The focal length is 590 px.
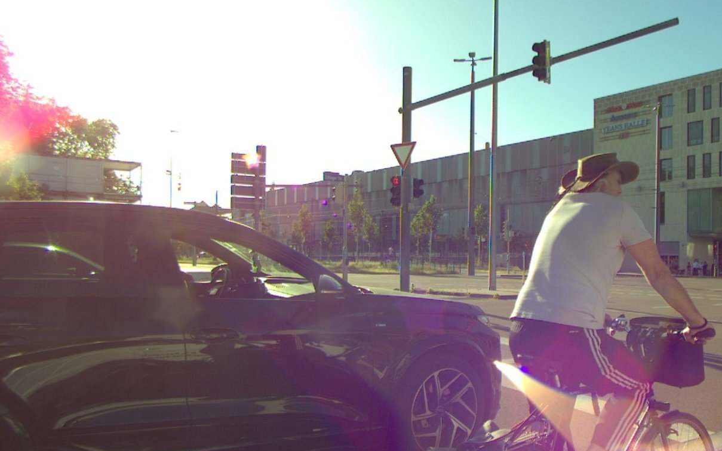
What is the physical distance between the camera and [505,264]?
2364 mm

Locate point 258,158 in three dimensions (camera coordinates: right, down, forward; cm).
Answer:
(-582, -363, 3356)

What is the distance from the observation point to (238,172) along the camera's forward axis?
109 feet

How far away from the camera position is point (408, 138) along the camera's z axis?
1622 cm

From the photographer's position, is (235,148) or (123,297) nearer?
(123,297)

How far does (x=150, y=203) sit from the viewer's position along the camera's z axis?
3611 mm

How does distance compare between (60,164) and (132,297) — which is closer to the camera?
(132,297)

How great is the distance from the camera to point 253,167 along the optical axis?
33095mm

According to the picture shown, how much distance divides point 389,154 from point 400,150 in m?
0.38

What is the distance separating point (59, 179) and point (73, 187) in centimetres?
117

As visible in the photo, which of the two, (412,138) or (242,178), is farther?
(242,178)

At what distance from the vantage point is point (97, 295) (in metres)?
2.93

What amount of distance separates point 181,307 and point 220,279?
1.35 feet

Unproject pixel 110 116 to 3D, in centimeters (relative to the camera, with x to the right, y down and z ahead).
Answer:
(-2837, -1179, 6776)

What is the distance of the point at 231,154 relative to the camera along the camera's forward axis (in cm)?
3298

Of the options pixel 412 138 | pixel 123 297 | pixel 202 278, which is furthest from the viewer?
pixel 412 138

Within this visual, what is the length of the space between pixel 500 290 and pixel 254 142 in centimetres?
3230

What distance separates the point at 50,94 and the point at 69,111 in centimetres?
334

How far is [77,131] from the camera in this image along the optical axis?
2593 inches

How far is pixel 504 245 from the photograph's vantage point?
95.1 inches

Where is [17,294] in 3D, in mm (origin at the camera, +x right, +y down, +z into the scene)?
(-1586, 309, 2753)

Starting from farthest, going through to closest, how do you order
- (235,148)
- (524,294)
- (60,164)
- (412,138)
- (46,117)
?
1. (46,117)
2. (60,164)
3. (235,148)
4. (412,138)
5. (524,294)

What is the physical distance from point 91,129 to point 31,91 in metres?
20.5
